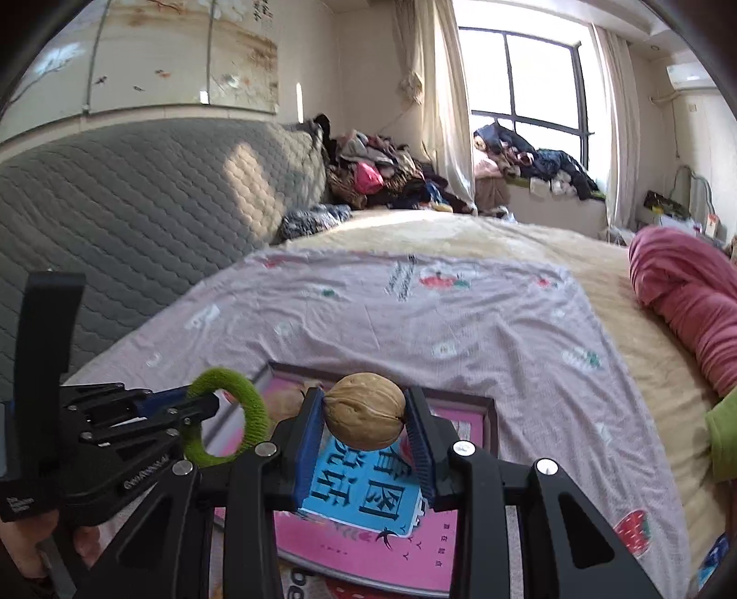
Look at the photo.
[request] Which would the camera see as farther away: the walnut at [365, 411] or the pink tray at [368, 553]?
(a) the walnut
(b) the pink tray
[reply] (b) the pink tray
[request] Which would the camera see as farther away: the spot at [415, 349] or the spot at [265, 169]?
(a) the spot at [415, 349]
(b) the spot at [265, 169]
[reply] (b) the spot at [265, 169]
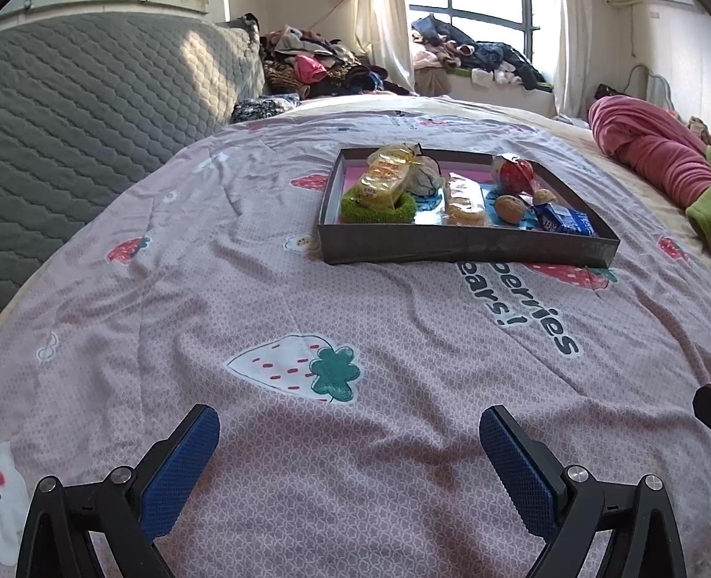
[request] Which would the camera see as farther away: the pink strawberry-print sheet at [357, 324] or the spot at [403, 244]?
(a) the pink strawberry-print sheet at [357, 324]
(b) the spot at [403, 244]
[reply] (b) the spot at [403, 244]
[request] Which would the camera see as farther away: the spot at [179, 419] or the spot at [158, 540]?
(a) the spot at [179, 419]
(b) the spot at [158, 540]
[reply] (a) the spot at [179, 419]
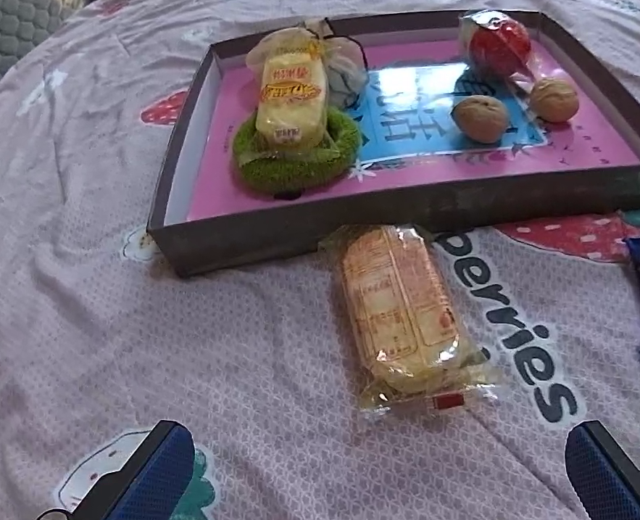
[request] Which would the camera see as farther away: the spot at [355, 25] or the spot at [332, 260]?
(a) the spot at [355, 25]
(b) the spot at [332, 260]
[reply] (a) the spot at [355, 25]
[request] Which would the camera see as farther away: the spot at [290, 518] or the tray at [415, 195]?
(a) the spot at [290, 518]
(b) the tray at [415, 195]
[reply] (b) the tray at [415, 195]
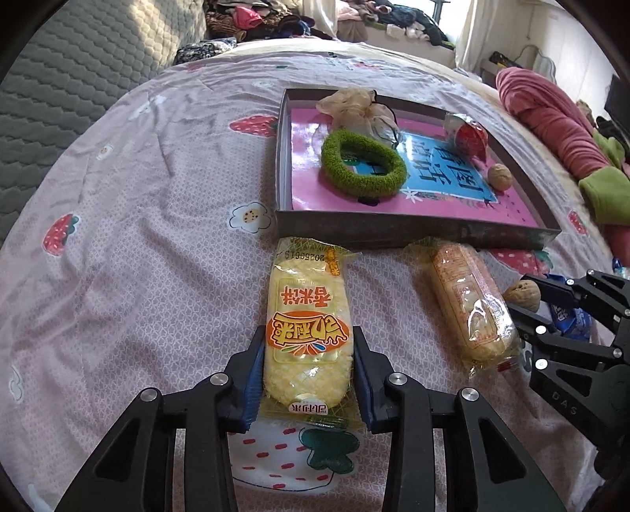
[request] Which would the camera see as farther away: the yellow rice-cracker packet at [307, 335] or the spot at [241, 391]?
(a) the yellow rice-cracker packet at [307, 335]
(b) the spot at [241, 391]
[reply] (a) the yellow rice-cracker packet at [307, 335]
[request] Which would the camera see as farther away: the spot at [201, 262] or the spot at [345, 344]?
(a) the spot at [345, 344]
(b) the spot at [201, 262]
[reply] (b) the spot at [201, 262]
